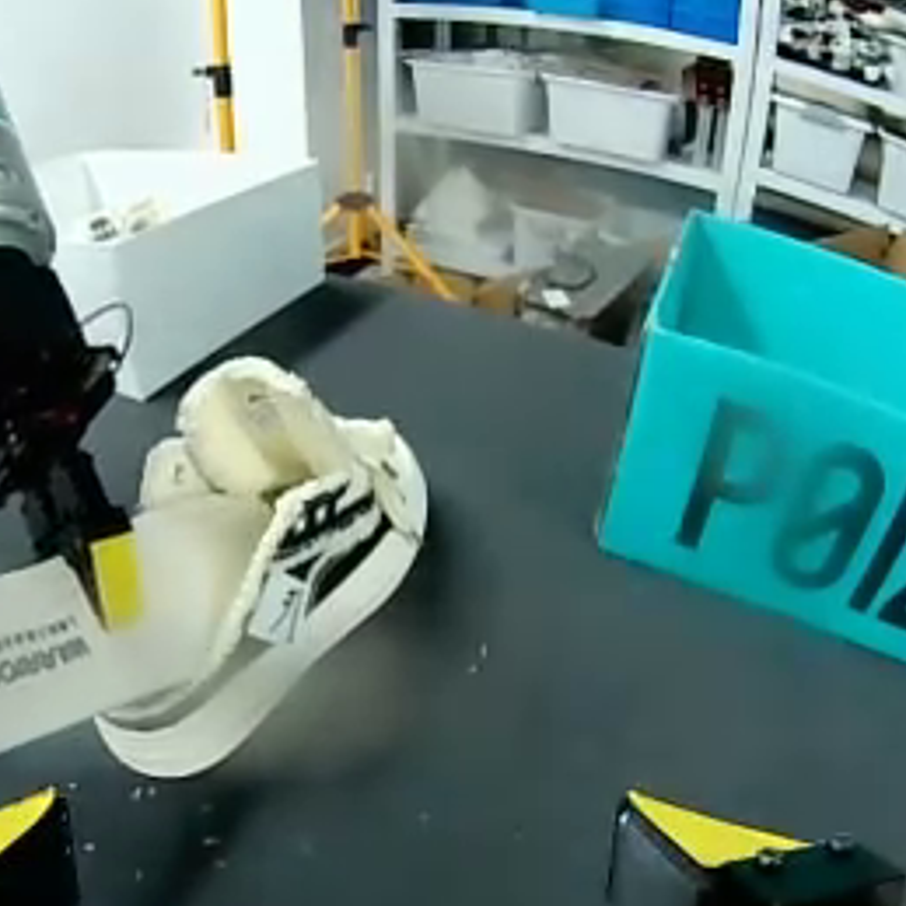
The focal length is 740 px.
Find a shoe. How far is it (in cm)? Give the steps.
Location: (334, 480)
Edge pixels: (147, 775), (328, 412)
Span in pixels = √((328 - 147)² + (775 - 412)²) = 406 px
Real span ≈ 19.1 cm
Distance = focal length · real span / span in pixels = 740 · 19.1 / 406 = 34.8 cm
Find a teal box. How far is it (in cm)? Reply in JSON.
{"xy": [855, 456], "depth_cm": 31.9}
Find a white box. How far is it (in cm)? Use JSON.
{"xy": [232, 246], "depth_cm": 62.4}
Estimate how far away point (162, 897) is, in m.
0.293
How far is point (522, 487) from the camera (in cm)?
49.9
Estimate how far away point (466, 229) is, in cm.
259.8
